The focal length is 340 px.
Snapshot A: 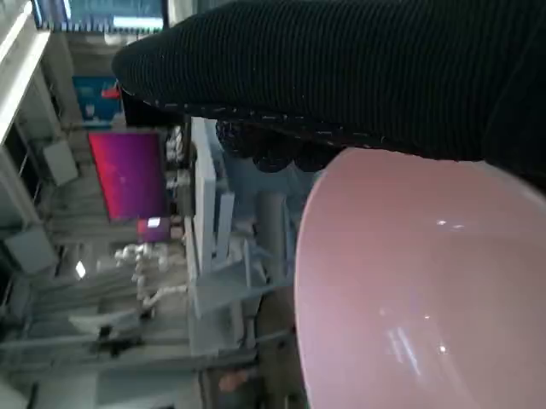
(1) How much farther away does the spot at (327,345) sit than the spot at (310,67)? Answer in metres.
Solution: 0.13 meters
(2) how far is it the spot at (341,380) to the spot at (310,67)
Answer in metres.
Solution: 0.17 meters
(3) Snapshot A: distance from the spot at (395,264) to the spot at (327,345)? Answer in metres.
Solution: 0.06 meters
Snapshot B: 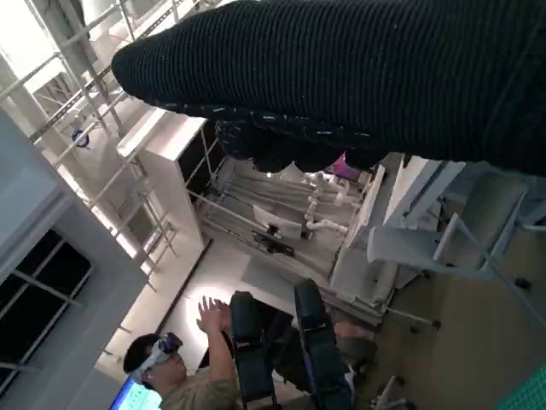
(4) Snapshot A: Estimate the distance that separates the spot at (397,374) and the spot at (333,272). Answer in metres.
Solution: 0.06 meters
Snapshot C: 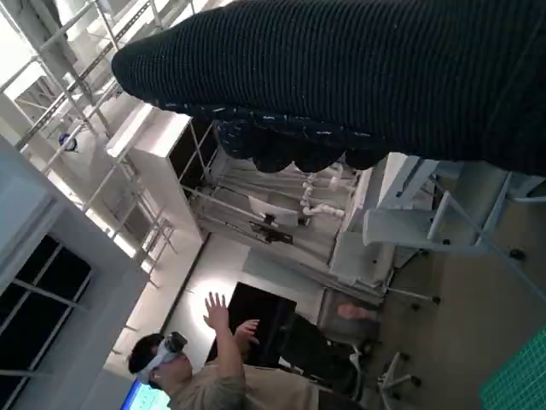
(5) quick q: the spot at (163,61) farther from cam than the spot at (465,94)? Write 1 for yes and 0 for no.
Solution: 1
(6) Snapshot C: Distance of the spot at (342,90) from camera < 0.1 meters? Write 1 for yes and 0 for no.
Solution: 1
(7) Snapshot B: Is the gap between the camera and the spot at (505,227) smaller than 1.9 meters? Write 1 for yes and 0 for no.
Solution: 1
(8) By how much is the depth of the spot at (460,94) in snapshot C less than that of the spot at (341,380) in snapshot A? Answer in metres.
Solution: 0.12 meters
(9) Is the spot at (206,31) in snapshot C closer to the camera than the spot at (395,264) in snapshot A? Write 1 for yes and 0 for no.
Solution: 1
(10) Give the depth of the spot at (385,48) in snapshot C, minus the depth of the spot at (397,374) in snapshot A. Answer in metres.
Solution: -0.11 meters
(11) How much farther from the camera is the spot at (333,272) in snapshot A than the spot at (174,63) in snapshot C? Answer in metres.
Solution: 0.10 meters
